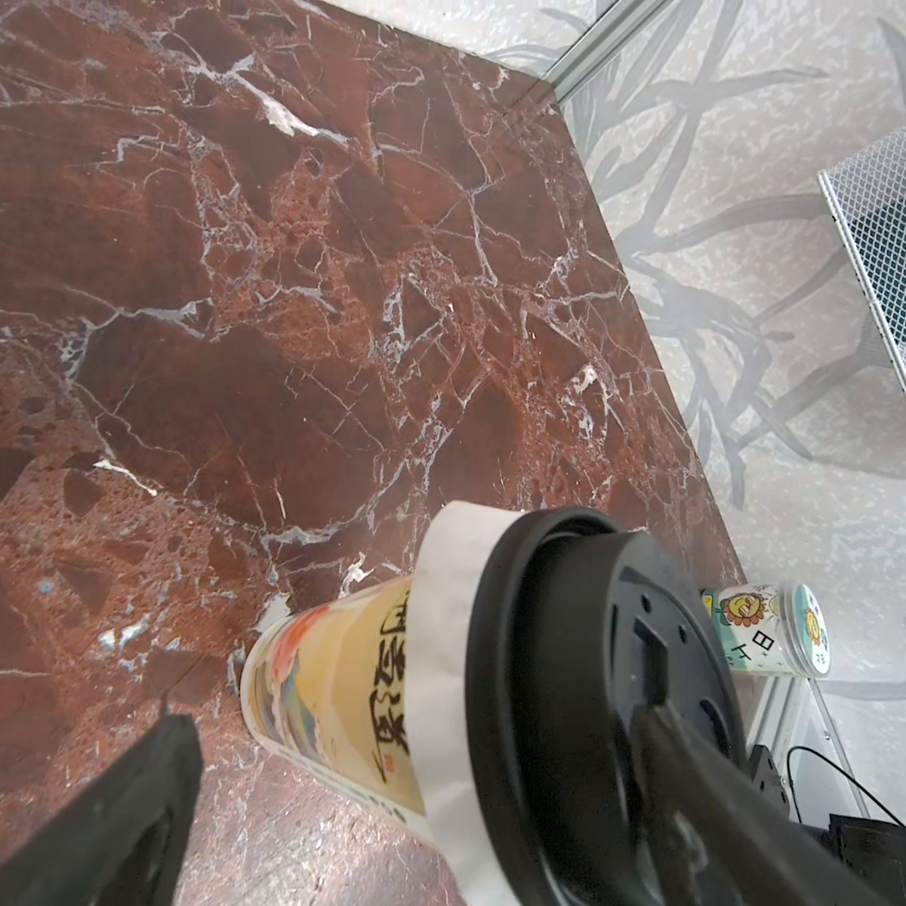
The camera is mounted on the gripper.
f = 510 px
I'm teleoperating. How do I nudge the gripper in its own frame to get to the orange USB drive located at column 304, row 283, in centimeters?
not in this picture

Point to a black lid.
column 556, row 706

